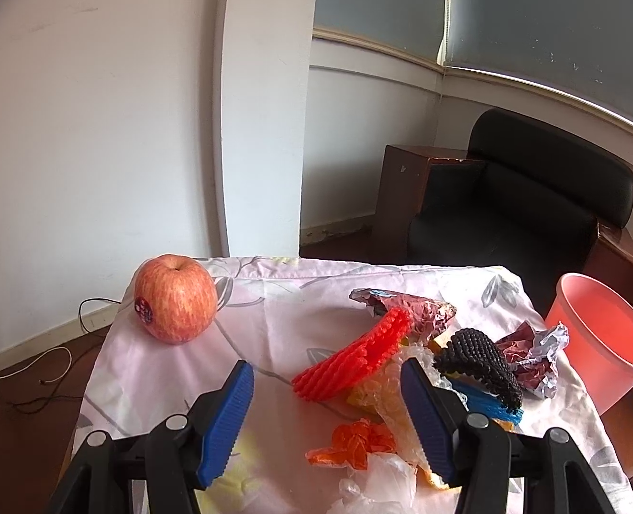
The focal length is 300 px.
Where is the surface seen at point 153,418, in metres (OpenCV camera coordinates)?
(-0.131, 0.122, 0.182)

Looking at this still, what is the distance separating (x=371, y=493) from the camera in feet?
0.410

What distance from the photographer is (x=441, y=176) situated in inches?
35.85

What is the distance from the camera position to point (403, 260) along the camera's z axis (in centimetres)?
101.3

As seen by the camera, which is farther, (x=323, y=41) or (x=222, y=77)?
(x=323, y=41)

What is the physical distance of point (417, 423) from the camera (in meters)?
0.087

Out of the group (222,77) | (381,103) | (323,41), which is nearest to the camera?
(222,77)

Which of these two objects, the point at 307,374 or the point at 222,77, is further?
the point at 222,77

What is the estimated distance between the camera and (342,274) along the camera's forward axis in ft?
1.132

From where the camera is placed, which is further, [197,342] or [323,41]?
[323,41]

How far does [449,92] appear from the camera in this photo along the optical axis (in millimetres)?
1354

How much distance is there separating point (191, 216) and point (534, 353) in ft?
3.209

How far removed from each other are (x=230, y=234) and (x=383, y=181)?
0.549 metres

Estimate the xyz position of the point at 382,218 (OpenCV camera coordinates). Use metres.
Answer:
(0.237, -0.142, 1.056)

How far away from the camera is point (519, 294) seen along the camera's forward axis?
329mm

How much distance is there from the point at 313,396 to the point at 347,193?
1.319 metres

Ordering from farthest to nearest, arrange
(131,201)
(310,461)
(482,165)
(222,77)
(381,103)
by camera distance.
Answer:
(381,103) → (482,165) → (131,201) → (222,77) → (310,461)

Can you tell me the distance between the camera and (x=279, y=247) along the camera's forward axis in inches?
41.63

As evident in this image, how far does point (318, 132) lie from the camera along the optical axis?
1.190 metres

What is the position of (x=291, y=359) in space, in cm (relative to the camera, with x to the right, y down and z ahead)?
(-2.2, 8.9, 24.8)

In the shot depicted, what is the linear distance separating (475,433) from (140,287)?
257mm

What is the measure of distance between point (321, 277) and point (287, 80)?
704 millimetres

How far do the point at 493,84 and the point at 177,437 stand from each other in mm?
1695
